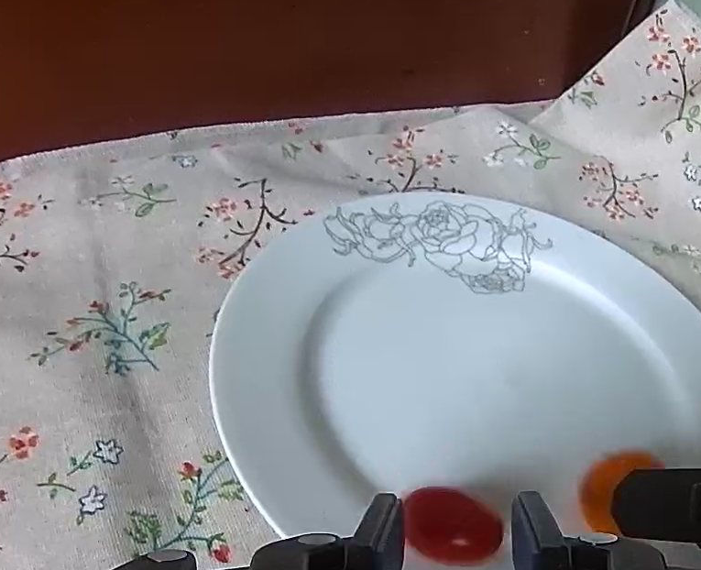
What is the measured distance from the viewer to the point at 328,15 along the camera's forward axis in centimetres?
30.4

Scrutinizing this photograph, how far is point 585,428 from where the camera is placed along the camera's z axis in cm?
22.5

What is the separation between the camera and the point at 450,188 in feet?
1.088

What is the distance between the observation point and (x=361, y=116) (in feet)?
1.139

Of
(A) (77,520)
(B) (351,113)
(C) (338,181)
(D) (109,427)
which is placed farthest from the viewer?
(B) (351,113)

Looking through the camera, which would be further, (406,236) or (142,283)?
(406,236)

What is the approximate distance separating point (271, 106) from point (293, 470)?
0.651ft

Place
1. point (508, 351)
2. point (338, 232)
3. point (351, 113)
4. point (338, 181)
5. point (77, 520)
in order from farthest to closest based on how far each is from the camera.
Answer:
1. point (351, 113)
2. point (338, 181)
3. point (338, 232)
4. point (508, 351)
5. point (77, 520)

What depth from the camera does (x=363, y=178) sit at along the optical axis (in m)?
0.327

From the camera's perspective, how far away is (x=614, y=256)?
0.289 meters

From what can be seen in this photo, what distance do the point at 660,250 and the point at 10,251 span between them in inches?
11.64

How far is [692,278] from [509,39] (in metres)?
0.160

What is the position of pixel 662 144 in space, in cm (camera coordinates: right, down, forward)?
(17.5, -8.4, 35.8)

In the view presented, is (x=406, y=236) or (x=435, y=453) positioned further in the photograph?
(x=406, y=236)

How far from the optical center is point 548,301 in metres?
0.272

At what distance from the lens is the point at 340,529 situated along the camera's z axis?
0.581 feet

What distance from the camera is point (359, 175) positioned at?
32.9 cm

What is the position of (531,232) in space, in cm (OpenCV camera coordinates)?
(8.0, -2.4, 29.5)

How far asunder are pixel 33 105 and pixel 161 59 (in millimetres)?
61

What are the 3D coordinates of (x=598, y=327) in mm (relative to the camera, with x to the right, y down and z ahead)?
(101, 17, 266)

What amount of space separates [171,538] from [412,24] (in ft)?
0.844

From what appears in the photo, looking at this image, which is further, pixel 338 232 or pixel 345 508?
pixel 338 232

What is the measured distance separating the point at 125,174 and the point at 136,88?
40 mm
